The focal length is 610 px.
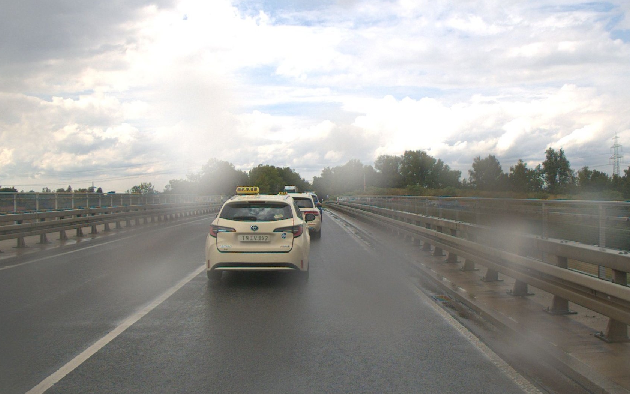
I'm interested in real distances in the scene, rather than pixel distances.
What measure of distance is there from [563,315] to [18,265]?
1039 centimetres

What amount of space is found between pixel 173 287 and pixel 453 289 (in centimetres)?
442

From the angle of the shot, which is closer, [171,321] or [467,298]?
[171,321]

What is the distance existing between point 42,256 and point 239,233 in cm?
717

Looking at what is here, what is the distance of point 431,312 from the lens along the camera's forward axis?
776cm

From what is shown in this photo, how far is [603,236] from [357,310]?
3.51 meters

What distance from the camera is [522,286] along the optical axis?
8.61 m

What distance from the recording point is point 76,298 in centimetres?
860

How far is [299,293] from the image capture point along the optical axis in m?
9.33

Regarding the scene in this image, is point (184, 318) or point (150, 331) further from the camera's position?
point (184, 318)

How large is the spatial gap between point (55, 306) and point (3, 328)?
1.52 metres

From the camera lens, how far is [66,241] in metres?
17.3

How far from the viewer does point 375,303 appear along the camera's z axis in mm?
8383

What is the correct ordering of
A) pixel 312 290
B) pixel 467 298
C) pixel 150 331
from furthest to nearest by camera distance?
pixel 312 290 > pixel 467 298 > pixel 150 331

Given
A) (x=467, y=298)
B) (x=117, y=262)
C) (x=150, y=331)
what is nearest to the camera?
(x=150, y=331)

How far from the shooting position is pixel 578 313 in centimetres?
705

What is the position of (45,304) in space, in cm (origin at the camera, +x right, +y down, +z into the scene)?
(-365, 139, 823)

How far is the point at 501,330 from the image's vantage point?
22.4 ft

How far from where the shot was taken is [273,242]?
9.56 meters

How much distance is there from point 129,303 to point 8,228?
7193mm

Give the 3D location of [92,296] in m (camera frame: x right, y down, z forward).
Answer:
(-3.24, 1.38, 8.84)

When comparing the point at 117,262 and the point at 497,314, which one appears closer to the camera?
the point at 497,314

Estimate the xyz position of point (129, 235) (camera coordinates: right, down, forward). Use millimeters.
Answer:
(-6296, 1260, 20546)
